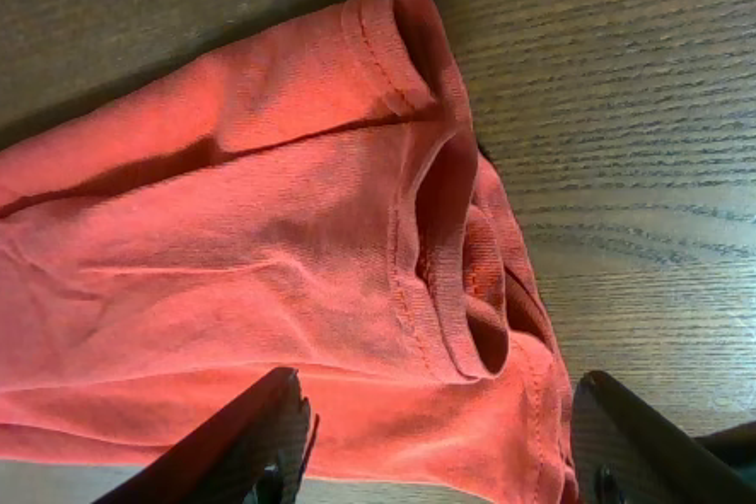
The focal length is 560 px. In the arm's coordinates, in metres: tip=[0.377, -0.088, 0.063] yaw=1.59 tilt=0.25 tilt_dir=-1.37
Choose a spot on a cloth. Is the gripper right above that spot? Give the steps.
Cloth: pixel (255, 222)
Spot straight below the gripper: (472, 290)
Error right in the picture ≈ -0.070 m
Error up in the picture ≈ -0.008 m (as if seen from straight overhead; perspective puts the point's pixel above the landing spot)
Picture right, in the arm's axes = (cos(yaw), sin(yaw)) = (cos(1.59), sin(1.59)) = (-0.019, 1.000)
Picture up, in the arm's axes = (-sin(yaw), cos(yaw)) = (-1.000, -0.019)
Move = error right × picture right + error up × picture up = -0.070 × (-0.019, 1.000) + (-0.008) × (-1.000, -0.019) = (0.009, -0.070) m
Goal = tip + move = (0.377, -0.088) + (0.009, -0.070) = (0.386, -0.158) m
Distance to move = √(0.009² + (-0.070)²) = 0.071 m
Lined up (within 0.02 m)? 0.071 ≥ 0.02, so no
